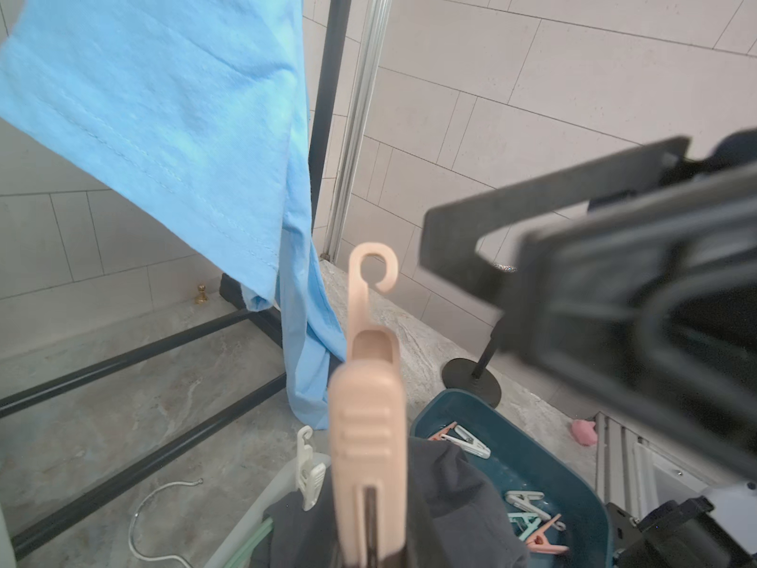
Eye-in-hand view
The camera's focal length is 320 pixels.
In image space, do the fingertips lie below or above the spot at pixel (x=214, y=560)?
Above
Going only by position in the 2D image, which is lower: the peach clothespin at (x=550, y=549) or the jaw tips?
The peach clothespin at (x=550, y=549)
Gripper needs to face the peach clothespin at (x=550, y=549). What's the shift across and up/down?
Right: 0.217 meters and down: 0.338 meters
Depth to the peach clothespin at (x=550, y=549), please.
0.382 meters
